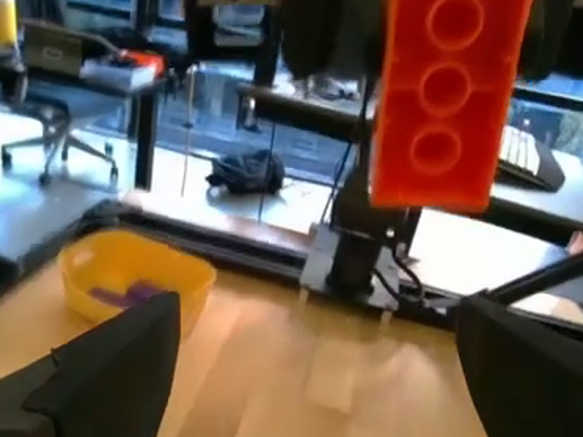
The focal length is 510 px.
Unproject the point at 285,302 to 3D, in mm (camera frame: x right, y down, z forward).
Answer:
(-9, 106, 636)

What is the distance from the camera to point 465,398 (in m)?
0.536

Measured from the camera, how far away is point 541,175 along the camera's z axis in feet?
3.578

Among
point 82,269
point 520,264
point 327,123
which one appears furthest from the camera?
point 327,123

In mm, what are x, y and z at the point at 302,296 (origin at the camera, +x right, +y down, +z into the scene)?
(13, 100, 652)

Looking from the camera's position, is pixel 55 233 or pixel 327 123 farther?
pixel 327 123

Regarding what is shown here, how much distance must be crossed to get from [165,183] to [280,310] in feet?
8.221

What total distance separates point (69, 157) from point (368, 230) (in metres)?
3.143

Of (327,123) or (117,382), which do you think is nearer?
(117,382)

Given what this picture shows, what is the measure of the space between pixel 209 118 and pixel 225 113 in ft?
0.373

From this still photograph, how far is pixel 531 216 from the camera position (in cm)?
95.0

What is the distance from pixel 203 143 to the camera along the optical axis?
3454 mm

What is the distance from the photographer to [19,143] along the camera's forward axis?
307.5cm

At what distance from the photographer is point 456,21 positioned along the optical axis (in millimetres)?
137

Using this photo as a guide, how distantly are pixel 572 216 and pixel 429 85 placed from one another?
36.51 inches

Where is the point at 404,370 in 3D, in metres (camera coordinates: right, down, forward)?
(0.124, 0.167, 0.559)

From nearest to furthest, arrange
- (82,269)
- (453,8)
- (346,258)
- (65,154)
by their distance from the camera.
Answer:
(453,8)
(82,269)
(346,258)
(65,154)

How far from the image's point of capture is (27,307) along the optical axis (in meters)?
0.529

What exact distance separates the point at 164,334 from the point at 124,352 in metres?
0.017

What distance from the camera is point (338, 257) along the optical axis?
0.647 meters

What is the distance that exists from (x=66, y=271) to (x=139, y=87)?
5.134 feet

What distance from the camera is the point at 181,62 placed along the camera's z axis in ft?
7.643

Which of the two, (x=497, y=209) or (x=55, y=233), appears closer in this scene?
(x=55, y=233)
